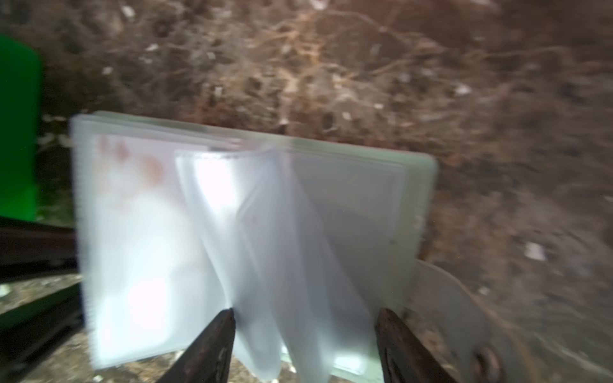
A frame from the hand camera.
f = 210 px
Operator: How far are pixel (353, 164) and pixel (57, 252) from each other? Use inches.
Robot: Around 4.4 inches.
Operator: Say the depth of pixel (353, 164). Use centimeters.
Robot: It's 9.4 centimeters away.
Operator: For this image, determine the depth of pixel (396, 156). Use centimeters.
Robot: Pixel (396, 156) sits about 9.2 centimeters away.
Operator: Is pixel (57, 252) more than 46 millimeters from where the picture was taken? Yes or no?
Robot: Yes
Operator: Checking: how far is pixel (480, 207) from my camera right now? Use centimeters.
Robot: I'd say 8.9 centimeters.
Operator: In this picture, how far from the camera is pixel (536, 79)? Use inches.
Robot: Approximately 3.1 inches.
